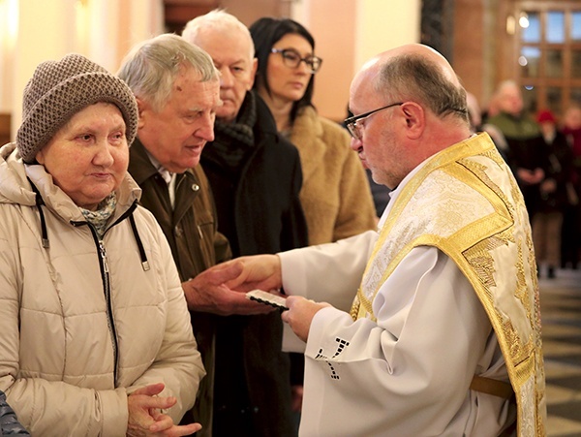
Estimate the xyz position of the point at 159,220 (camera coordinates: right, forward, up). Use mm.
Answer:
(-367, 4909, -5)

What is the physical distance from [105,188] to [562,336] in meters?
11.2

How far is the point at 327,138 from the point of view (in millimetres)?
7285

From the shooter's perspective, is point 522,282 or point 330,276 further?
point 330,276

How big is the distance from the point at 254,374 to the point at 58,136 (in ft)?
6.91

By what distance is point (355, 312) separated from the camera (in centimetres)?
463

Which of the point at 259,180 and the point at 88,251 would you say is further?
the point at 259,180

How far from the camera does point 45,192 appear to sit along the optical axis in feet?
12.5

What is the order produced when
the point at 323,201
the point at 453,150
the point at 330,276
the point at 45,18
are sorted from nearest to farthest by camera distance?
the point at 453,150 < the point at 330,276 < the point at 323,201 < the point at 45,18

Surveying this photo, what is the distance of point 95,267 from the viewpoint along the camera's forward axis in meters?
3.90

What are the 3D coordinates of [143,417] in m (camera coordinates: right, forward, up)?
(-0.32, 3.88, -0.44)

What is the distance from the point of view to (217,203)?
19.7 ft

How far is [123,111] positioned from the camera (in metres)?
4.04

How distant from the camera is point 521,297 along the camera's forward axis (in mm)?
4245

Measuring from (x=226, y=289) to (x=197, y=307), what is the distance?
0.46 ft

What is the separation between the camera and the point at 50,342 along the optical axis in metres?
3.74

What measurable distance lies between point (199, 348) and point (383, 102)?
1.17 m

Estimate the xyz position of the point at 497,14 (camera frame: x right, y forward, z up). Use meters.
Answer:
(2.95, 25.04, 2.91)

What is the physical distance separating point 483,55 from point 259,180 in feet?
59.7

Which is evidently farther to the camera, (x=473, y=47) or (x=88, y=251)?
(x=473, y=47)

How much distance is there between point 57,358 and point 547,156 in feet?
49.6

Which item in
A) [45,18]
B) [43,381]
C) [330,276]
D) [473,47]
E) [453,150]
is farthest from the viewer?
[473,47]

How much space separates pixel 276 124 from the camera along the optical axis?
21.9 feet
